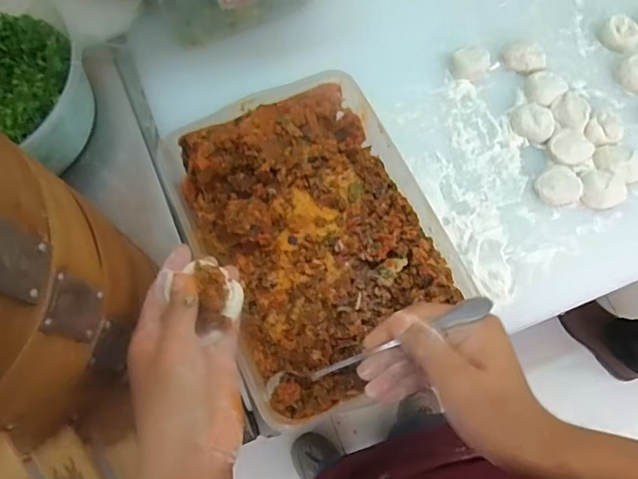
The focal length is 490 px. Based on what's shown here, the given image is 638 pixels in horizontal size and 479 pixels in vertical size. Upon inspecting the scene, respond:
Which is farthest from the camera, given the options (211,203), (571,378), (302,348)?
(571,378)

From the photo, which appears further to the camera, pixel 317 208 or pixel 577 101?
pixel 577 101

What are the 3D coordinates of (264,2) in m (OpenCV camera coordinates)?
(-0.061, -0.267, 0.553)

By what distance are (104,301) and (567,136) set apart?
47.3 centimetres

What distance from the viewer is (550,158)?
527mm

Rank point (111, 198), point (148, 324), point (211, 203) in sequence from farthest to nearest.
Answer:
point (111, 198) > point (211, 203) > point (148, 324)

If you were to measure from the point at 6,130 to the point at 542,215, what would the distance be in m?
0.54

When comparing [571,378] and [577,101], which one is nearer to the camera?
[577,101]

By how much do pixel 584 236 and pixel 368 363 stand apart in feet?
1.02

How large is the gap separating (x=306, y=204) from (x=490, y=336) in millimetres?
209

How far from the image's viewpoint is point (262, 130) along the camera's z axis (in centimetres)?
40.8

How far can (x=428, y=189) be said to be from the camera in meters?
0.52

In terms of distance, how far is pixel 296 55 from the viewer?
645 mm

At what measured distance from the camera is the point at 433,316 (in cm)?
29.9

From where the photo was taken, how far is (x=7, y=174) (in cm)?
22.2

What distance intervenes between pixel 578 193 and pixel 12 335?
501 mm

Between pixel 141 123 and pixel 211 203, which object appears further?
pixel 141 123

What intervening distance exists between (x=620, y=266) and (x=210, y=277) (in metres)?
0.42

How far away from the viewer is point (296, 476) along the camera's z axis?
3.682 ft

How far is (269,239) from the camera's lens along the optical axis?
1.332 feet

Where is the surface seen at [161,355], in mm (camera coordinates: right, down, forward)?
(-89, 65, 276)

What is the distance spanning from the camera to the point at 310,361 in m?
0.38

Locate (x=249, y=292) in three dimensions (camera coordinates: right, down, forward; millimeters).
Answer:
(-59, 45, 415)
